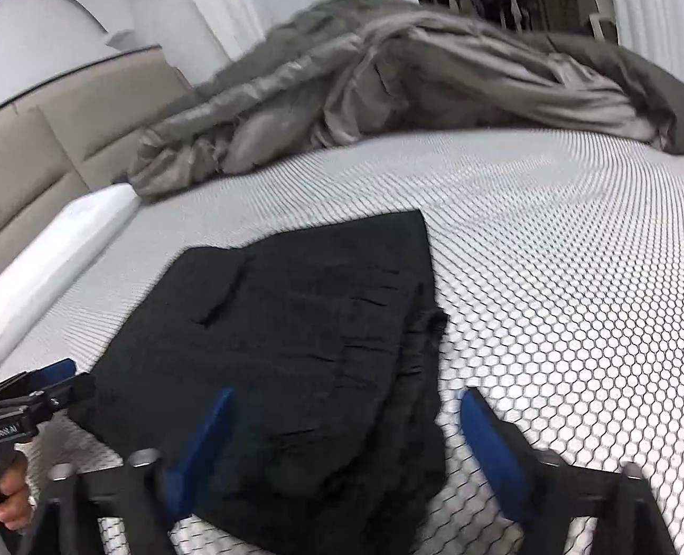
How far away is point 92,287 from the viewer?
0.558m

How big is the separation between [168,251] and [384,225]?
405mm

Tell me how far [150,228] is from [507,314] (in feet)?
2.462

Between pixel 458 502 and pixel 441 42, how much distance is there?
2.101 ft

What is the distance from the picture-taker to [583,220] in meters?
0.263

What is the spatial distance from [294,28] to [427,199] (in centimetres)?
49.0

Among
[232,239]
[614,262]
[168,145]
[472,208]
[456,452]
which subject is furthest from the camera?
[168,145]

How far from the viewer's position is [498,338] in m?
0.203

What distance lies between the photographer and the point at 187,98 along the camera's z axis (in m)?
0.593

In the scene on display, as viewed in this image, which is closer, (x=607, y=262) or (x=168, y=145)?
(x=607, y=262)

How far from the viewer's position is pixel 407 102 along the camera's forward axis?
616mm

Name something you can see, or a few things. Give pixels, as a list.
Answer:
- black pants (290, 359)

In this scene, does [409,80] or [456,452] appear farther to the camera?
[409,80]

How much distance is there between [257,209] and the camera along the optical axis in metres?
0.520

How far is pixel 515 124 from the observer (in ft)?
1.822

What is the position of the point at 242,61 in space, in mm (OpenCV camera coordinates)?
(-206, -458, 549)

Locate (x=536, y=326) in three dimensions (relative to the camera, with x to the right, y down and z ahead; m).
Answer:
(0.138, 0.032, 0.198)

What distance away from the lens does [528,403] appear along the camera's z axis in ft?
0.524
